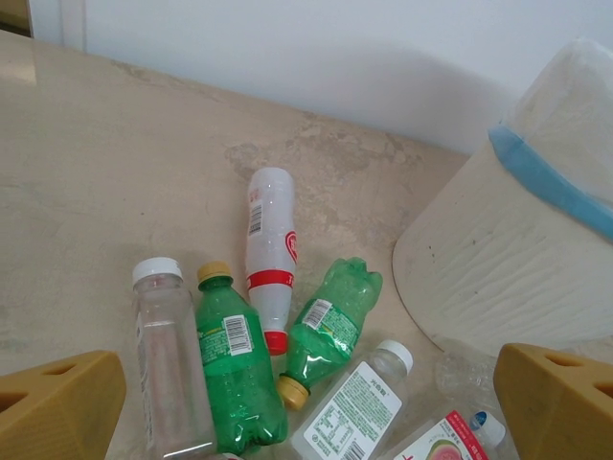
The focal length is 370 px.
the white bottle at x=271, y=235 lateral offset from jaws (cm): 3.5 to the left
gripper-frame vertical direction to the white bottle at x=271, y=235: down
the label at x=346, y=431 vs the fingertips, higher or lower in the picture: lower
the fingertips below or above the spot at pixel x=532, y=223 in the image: below
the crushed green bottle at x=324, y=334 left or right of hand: right
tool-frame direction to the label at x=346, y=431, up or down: down
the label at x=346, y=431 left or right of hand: right
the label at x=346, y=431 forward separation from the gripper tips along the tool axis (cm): 13.3
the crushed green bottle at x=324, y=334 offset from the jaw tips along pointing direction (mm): 194
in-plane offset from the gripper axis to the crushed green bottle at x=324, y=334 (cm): 1.7 to the right and 16.5 down
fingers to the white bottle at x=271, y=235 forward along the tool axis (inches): 10.8
